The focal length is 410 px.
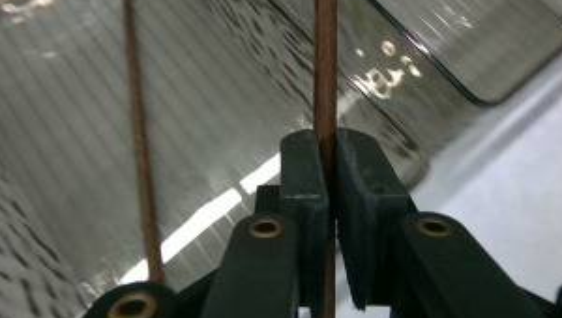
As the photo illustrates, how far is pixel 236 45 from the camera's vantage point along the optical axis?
25.3 centimetres

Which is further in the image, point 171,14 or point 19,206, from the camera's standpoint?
point 171,14

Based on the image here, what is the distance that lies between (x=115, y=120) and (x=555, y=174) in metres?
0.26

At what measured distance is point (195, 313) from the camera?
0.06m

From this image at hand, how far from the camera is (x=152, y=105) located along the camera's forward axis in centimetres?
24.0

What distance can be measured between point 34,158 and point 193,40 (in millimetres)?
114

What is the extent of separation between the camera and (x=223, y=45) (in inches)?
9.94

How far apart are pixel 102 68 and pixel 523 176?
0.847 feet

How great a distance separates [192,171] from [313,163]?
15.2 cm

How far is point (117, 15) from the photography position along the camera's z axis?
10.23 inches

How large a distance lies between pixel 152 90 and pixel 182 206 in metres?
0.07

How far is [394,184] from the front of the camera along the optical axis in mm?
77

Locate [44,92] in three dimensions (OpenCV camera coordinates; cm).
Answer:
(-14.2, -4.0, 24.4)

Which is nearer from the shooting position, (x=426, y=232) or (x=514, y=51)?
(x=426, y=232)

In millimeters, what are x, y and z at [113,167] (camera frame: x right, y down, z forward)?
(-93, 4, 229)

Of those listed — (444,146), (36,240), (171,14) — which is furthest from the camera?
(171,14)

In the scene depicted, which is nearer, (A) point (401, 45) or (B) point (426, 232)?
(B) point (426, 232)

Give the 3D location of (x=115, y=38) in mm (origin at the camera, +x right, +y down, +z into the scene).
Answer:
(-104, -76, 254)

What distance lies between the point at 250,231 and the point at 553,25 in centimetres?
28.5

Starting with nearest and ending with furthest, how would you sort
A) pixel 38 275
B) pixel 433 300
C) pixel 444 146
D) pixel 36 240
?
1. pixel 433 300
2. pixel 38 275
3. pixel 36 240
4. pixel 444 146

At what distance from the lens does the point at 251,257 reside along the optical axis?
0.210ft

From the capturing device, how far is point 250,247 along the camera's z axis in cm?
6.6

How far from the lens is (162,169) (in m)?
0.23
